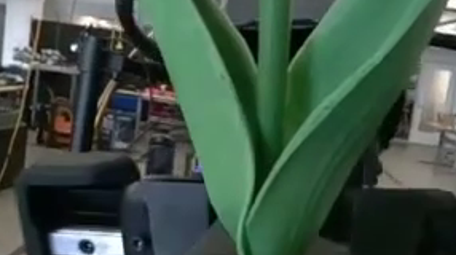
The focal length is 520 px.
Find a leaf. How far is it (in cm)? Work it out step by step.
Pixel: (209, 61)
Opposite edges: (171, 74), (246, 47)
Apparent size = √((246 - 171)² + (74 - 47)²) = 80 px
Actual size ≈ 1.4 cm
Depth = focal length × actual size / apparent size = 520 × 1.4 / 80 = 9.1 cm
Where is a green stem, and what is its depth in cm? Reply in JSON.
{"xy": [276, 19], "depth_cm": 8.4}
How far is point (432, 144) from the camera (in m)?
5.044
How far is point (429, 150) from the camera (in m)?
5.040
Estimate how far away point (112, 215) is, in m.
0.175
